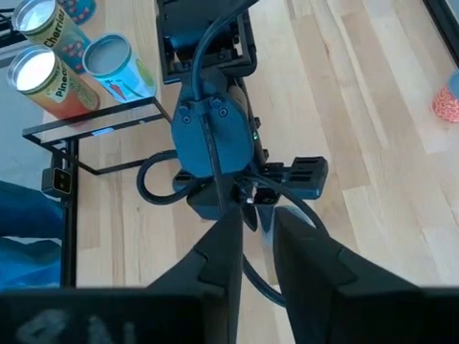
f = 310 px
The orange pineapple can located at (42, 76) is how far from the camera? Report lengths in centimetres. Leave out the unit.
37.3
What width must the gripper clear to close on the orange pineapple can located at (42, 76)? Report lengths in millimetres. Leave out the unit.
61
